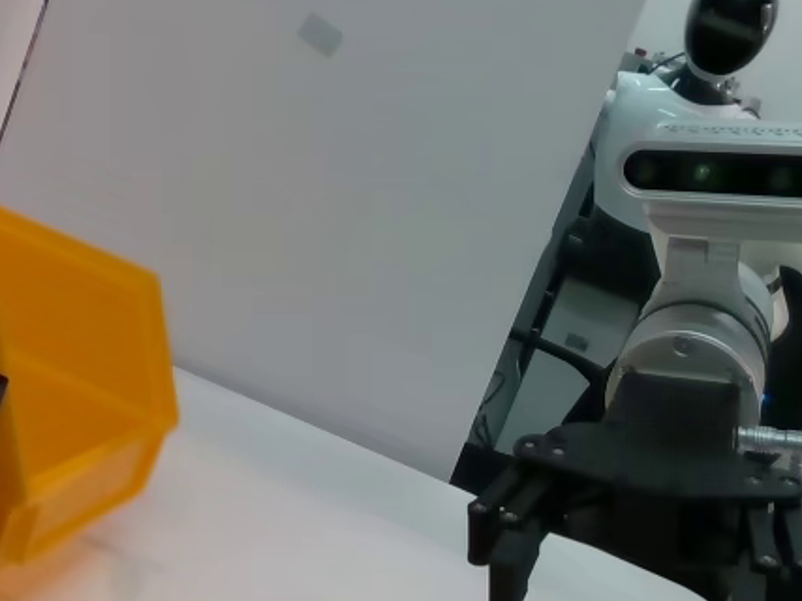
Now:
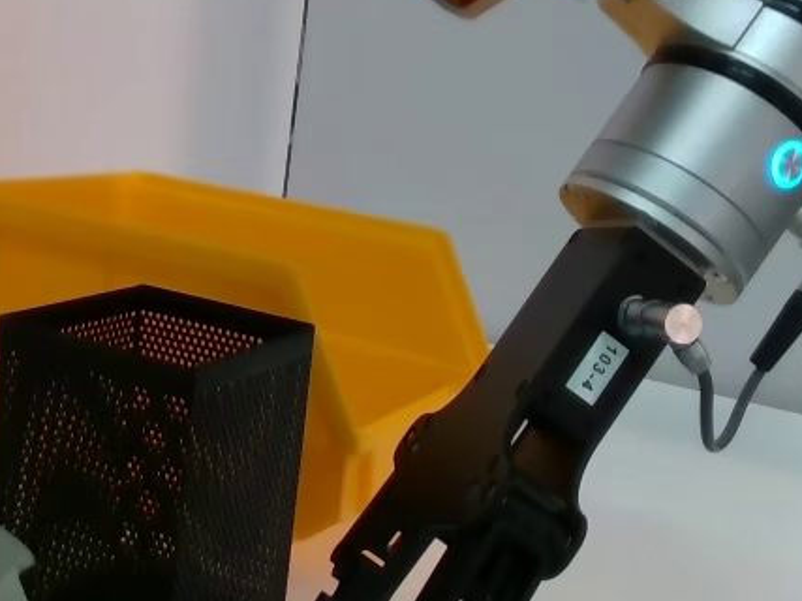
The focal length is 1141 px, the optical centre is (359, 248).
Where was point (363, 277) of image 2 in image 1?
[63, 303]
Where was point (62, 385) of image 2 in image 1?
out of view
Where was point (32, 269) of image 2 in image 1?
out of view
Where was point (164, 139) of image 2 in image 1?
out of view
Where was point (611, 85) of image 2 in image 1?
[339, 142]
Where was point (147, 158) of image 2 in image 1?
out of view
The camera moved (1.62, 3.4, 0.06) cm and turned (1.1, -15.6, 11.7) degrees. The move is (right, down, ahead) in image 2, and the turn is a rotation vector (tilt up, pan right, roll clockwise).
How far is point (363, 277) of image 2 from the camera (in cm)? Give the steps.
Same point in image 1: (63, 303)
Lens distortion: small
With the camera's turn undone = (63, 303) rotated by (-1.1, 15.6, -11.7) degrees = (397, 349)
Shift in y = 349 - 277 = 72 px
Pixels from centre = 349 - 248 = 101 px
Depth = (focal length * move down - pixels from centre * move ahead) / shift = (1141 * 3.4 - 101 * 0.06) / 72 = (3879.4 - 6.06) / 72 = 3873.34 / 72 = 53.8 cm
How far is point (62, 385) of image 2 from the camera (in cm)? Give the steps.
Same point in image 1: out of view, so can't triangulate
Depth by eye ≈ 32.7 cm
